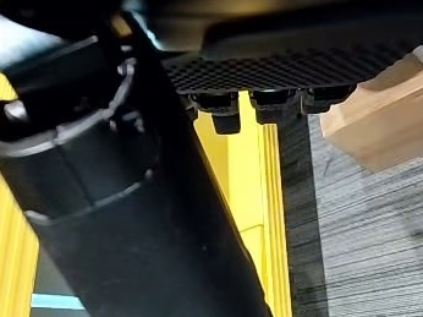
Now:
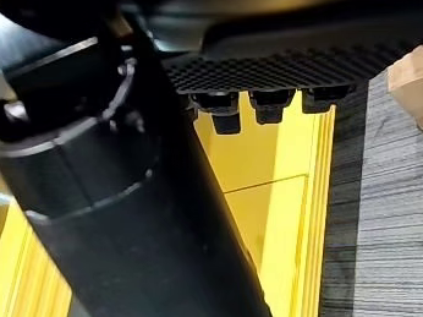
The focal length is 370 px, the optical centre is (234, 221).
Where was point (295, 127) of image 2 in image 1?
[244, 178]
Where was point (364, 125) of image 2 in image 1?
[311, 167]
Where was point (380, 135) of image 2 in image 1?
[328, 175]
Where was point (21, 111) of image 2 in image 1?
on the gripper
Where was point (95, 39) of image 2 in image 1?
on the gripper
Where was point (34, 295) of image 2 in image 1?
out of view
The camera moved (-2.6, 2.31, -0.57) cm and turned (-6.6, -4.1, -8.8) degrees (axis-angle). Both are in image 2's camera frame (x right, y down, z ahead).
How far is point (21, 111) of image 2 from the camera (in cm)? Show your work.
Same point in image 1: it moves with the camera, so can't triangulate
Depth by eye ~ 6.4 cm
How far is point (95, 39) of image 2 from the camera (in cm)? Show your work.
Same point in image 1: it moves with the camera, so can't triangulate
Depth by eye ~ 5.7 cm
